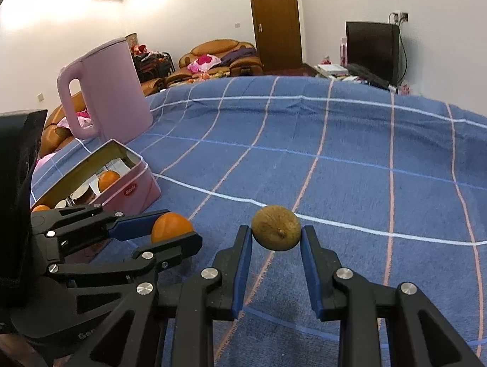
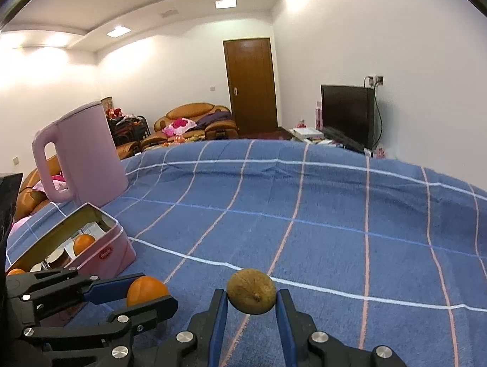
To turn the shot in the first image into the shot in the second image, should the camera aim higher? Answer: Yes
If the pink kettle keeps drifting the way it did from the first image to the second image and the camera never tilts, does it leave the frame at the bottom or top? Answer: Bottom
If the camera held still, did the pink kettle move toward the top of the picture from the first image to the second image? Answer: No
